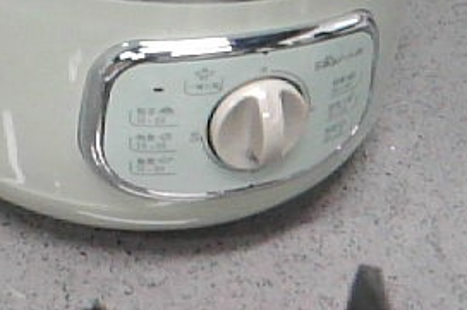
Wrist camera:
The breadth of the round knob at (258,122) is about 4 centimeters.
